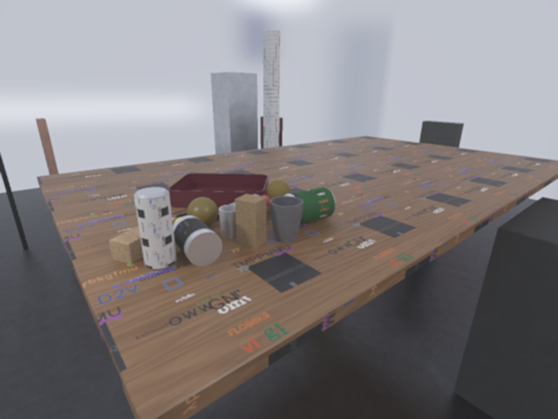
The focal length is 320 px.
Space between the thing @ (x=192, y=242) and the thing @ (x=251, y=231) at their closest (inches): 2in
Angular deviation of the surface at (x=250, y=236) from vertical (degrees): 0 degrees
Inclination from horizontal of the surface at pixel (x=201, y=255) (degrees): 90 degrees
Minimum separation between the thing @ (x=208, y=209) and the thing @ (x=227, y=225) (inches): 1in
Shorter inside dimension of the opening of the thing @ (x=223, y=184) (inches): 7in
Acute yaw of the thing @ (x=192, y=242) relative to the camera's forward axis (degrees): 34 degrees
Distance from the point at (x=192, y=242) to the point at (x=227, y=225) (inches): 5in
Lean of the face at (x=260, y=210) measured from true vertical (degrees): 0 degrees
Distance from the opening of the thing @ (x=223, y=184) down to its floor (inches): 2in
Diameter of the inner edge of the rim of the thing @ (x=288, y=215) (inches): 2in
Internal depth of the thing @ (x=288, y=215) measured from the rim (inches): 3in
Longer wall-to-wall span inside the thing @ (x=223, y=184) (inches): 10in
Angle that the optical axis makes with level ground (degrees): 20 degrees
